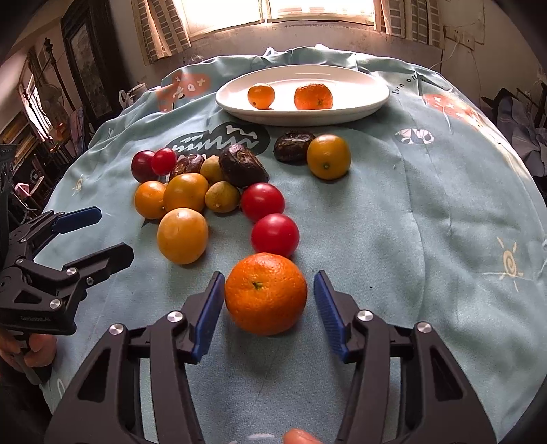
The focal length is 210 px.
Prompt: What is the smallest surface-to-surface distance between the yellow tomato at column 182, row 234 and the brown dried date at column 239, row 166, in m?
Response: Around 0.035 m.

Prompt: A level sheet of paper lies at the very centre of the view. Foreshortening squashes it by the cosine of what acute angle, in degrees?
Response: Around 36°.

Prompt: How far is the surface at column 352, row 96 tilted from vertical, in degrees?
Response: Around 86°.

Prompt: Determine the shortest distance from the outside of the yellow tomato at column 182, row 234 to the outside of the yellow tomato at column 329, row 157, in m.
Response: Around 0.088 m.

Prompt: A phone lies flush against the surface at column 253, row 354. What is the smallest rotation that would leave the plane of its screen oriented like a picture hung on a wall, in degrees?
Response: Around 90°.

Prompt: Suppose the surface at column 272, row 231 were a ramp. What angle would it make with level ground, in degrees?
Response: Around 16°.

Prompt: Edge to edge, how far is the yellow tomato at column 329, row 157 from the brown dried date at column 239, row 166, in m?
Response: Around 0.033 m.

